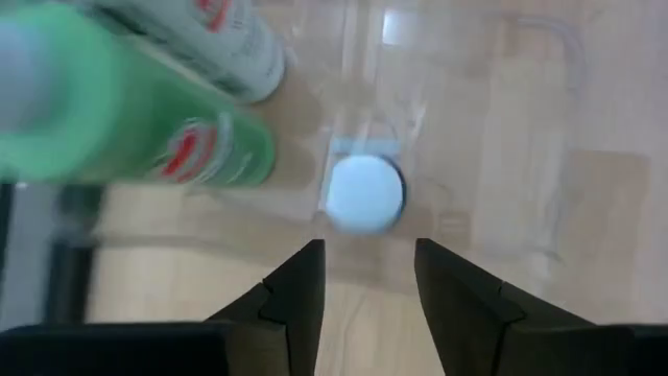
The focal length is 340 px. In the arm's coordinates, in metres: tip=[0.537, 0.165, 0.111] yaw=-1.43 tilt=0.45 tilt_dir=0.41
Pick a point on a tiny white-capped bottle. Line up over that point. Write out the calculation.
Tiny white-capped bottle: at (364, 195)
Going straight down, the gripper lands at: (375, 237)
Gap right in the picture ~ -0.001 m
Gap up in the picture ~ 0.017 m
Picture right, in the arm's axes = (cos(yaw), sin(yaw)) = (cos(-1.43), sin(-1.43)) = (0.140, -0.990)
Picture up, in the arm's axes = (-sin(yaw), cos(yaw)) = (0.990, 0.140)
Move = gap right * picture right + gap up * picture up = -0.001 * (0.140, -0.990) + 0.017 * (0.990, 0.140) = (0.017, 0.003) m
New position = tip + move = (0.537, 0.165) + (0.017, 0.003) = (0.554, 0.168) m
Length of the move = sqrt(0.017**2 + 0.003**2) = 0.017 m
Lined up before moving (within 0.02 m)? 0.017 < 0.02, so yes
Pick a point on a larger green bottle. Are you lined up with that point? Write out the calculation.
Larger green bottle: at (137, 137)
Going straight down, the gripper lands at: (375, 237)
Gap right in the picture ~ -0.062 m
Gap up in the picture ~ 0.033 m
Picture right, in the arm's axes = (cos(yaw), sin(yaw)) = (cos(-1.43), sin(-1.43)) = (0.140, -0.990)
Picture up, in the arm's axes = (-sin(yaw), cos(yaw)) = (0.990, 0.140)
Move = gap right * picture right + gap up * picture up = -0.062 * (0.140, -0.990) + 0.033 * (0.990, 0.140) = (0.024, 0.066) m
New position = tip + move = (0.537, 0.165) + (0.024, 0.066) = (0.561, 0.231) m
Length of the move = sqrt(0.024**2 + 0.066**2) = 0.070 m
Lined up (within 0.02 m)? 0.070 >= 0.02, so no
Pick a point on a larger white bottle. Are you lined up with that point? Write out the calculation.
Larger white bottle: at (224, 47)
Going straight down, the gripper lands at: (375, 237)
Gap right in the picture ~ -0.062 m
Gap up in the picture ~ 0.085 m
Picture right, in the arm's axes = (cos(yaw), sin(yaw)) = (cos(-1.43), sin(-1.43)) = (0.140, -0.990)
Picture up, in the arm's axes = (-sin(yaw), cos(yaw)) = (0.990, 0.140)
Move = gap right * picture right + gap up * picture up = -0.062 * (0.140, -0.990) + 0.085 * (0.990, 0.140) = (0.075, 0.073) m
New position = tip + move = (0.537, 0.165) + (0.075, 0.073) = (0.612, 0.238) m
Length of the move = sqrt(0.075**2 + 0.073**2) = 0.105 m
Lined up (within 0.02 m)? 0.105 >= 0.02, so no
